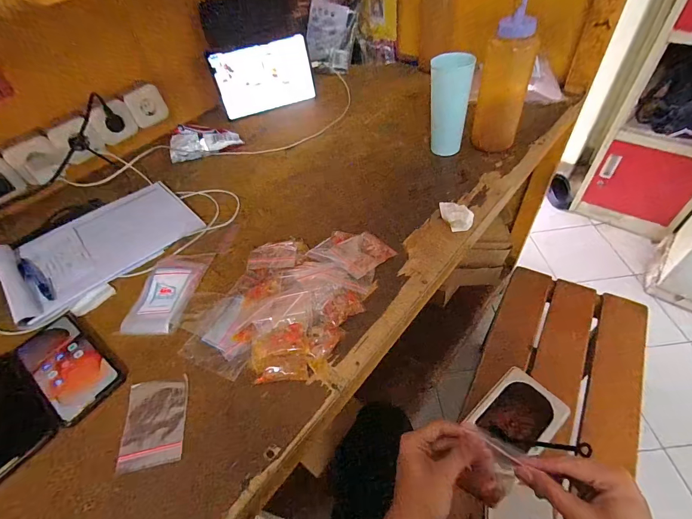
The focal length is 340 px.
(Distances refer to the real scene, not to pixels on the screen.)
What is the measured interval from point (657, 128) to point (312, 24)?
129.9 centimetres

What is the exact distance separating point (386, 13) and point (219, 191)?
72.7cm

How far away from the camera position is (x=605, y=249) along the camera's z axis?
1.508 metres

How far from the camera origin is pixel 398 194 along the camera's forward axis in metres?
0.658

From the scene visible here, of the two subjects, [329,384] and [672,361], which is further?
[672,361]

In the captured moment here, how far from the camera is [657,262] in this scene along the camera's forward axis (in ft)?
4.476

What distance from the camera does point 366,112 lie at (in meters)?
0.877

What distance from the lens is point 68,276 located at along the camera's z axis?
1.869 feet

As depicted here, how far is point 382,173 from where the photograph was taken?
703 millimetres

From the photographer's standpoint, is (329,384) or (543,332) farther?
(543,332)

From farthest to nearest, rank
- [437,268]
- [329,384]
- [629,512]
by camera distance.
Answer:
[437,268], [329,384], [629,512]

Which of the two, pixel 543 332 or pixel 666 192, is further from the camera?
pixel 666 192

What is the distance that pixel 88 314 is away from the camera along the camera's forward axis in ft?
1.694

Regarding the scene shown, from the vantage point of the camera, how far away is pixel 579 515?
30.3 centimetres

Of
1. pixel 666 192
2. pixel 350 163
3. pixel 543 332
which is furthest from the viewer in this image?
pixel 666 192

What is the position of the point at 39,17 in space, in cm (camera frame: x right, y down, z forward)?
(-58.4, -46.0, 65.6)

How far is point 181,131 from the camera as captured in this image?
0.788m

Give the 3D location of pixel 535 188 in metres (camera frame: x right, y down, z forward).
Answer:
(0.561, -0.209, 1.019)

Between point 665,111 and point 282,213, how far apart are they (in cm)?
147.5

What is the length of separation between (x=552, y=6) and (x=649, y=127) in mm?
865

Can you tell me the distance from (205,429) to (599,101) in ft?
6.470

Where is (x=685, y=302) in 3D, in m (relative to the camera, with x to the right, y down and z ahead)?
(1.208, 0.152, 1.226)

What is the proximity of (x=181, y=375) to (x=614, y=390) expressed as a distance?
2.617 feet
